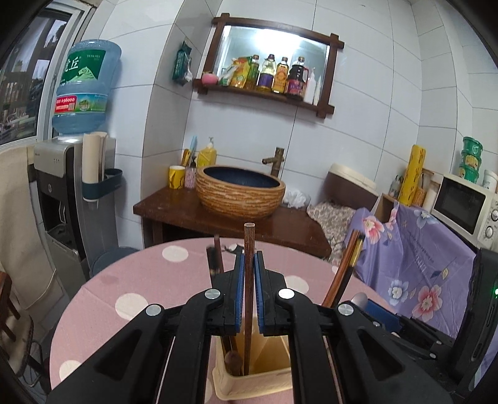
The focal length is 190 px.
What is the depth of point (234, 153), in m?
1.014
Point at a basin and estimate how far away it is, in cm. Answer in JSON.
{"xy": [229, 191], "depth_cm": 64.1}
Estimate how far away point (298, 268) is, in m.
0.516
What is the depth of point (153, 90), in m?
0.565
